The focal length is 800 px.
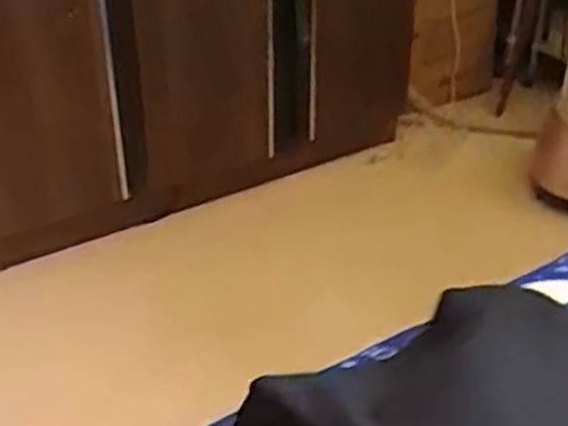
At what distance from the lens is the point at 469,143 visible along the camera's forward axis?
6.687 ft

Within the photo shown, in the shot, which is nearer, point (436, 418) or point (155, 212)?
point (436, 418)

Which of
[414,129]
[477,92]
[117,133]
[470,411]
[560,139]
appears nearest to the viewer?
[470,411]

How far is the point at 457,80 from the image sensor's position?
89.34 inches

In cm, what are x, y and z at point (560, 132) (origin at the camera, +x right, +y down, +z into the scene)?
(62.6, -18.3, 179.4)

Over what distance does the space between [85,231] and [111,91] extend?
0.335m

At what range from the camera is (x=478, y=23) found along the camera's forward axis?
2.221 metres

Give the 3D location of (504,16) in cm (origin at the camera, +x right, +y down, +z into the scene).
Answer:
(62.7, -56.0, 226.0)

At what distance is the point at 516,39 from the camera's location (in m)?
2.308

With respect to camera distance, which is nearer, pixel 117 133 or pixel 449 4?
pixel 117 133

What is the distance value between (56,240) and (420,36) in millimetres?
1121

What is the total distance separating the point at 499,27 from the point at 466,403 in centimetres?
195.9

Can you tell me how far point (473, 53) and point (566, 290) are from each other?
158.3cm

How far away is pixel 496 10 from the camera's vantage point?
7.349 feet

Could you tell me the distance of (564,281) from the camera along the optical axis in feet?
2.600

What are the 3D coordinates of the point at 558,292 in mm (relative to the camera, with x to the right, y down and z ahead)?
(270, 79, 781)

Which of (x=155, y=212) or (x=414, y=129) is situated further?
(x=414, y=129)

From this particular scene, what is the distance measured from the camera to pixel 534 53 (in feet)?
7.738

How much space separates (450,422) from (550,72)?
6.864 feet

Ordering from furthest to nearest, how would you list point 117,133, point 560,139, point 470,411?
point 560,139 → point 117,133 → point 470,411

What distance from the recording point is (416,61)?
83.87 inches

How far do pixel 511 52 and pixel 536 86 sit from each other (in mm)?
153

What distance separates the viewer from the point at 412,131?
81.27 inches
